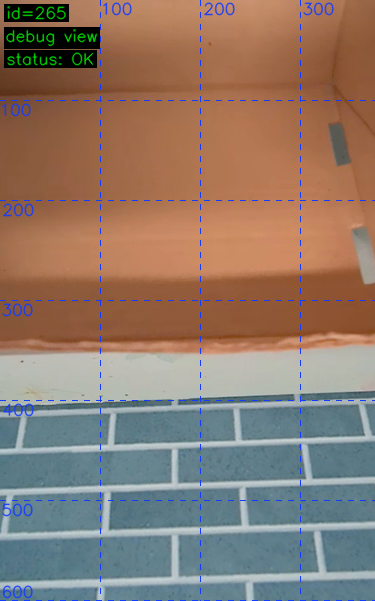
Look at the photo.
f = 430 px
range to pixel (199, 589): 372 mm
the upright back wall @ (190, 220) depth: 136 mm
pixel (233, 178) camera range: 143 mm
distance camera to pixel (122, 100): 166 mm
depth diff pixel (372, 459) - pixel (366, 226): 303 mm
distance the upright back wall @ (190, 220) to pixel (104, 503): 371 mm
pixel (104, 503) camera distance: 419 mm
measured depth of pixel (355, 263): 119 mm
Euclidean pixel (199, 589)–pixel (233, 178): 378 mm
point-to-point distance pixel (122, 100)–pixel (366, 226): 95 mm
